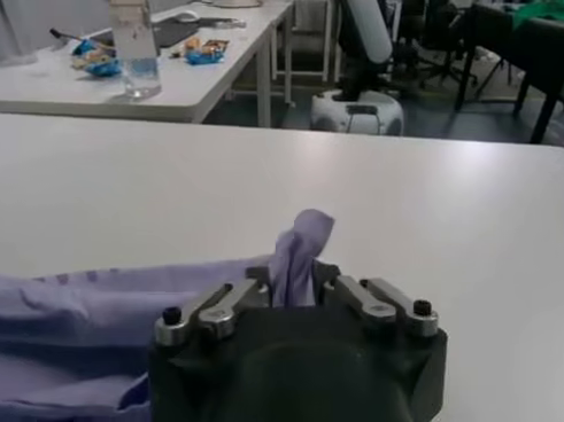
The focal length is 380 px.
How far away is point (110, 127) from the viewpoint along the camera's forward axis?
0.606 metres

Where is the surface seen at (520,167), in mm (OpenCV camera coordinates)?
(321, -58, 496)

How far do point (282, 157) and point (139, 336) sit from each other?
319 mm

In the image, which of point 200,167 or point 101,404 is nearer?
point 101,404

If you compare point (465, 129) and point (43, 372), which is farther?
point (465, 129)

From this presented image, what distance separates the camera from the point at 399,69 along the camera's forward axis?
142.40 inches

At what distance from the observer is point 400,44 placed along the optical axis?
3.262m

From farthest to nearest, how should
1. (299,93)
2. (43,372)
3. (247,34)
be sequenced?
(299,93)
(247,34)
(43,372)

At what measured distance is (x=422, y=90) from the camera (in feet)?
11.159

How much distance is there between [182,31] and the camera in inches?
52.51

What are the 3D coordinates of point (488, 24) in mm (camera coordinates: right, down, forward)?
(1285, -1160, 2309)

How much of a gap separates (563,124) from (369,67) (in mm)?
1628

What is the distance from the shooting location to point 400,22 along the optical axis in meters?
3.384

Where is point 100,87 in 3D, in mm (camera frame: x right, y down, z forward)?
(-370, -252, 791)

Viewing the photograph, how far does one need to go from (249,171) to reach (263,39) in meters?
1.132

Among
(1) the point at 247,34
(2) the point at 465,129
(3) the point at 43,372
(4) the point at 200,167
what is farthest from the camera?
(2) the point at 465,129

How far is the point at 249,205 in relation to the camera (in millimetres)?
427

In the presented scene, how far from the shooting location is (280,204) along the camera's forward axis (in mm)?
426

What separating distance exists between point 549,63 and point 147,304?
7.226 ft

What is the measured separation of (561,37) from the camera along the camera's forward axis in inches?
66.46

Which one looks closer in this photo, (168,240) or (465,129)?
(168,240)

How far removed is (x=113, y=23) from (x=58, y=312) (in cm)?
58.9

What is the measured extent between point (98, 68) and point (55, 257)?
63.9 centimetres
